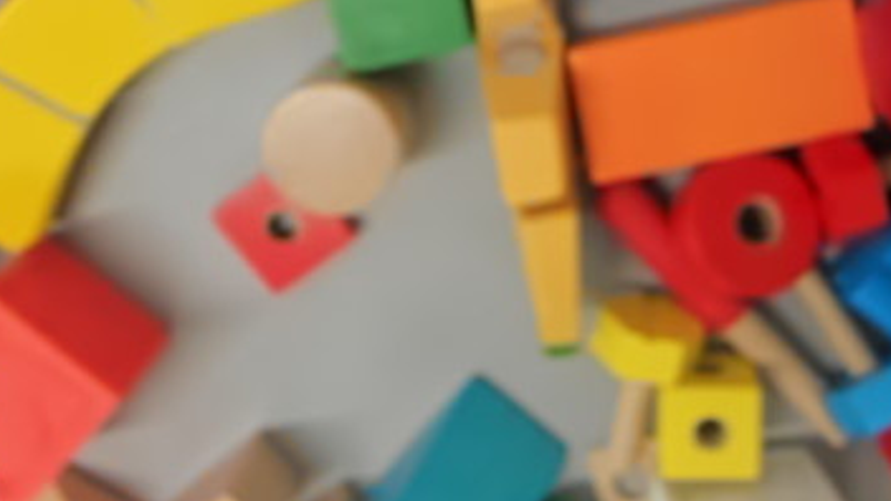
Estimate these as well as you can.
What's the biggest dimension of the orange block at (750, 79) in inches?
3.5 inches

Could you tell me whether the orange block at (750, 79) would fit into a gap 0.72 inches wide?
no

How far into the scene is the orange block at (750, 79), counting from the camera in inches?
15.7 inches

